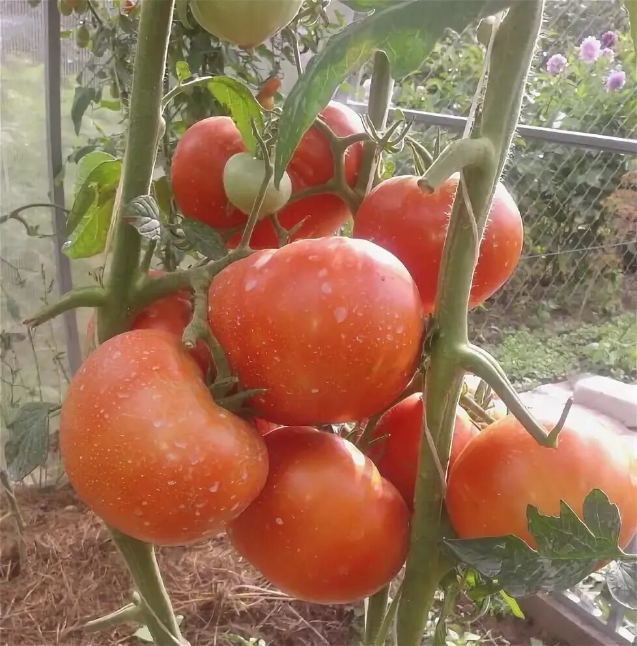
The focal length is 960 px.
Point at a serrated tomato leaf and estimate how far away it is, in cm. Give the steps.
Position in the image: (552, 549)
Endpoints: (461, 561), (619, 529)
Size in the image = sqrt((619 - 461)^2 + (561 - 529)^2) = 161 px
Physical size: about 6.5 cm
Distance from the camera = focal length * physical size / size in the image = 960 * 6.5 / 161 = 38.8 cm
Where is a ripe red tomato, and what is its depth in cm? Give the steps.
Position in the image: (155, 443)
Endpoints: (89, 357), (222, 529)
Size in the image = sqrt((222 - 89)^2 + (529 - 357)^2) = 217 px
Physical size: about 8.8 cm
Distance from the camera = focal length * physical size / size in the image = 960 * 8.8 / 217 = 38.9 cm
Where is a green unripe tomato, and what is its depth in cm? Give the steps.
Position in the image: (251, 184)
Endpoints: (225, 167), (284, 205)
Size in the image = sqrt((284 - 225)^2 + (205 - 167)^2) = 70 px
Physical size: about 3.3 cm
Distance from the camera = focal length * physical size / size in the image = 960 * 3.3 / 70 = 45.3 cm
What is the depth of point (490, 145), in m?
0.380
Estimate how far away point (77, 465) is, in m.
0.393
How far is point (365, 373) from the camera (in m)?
0.387
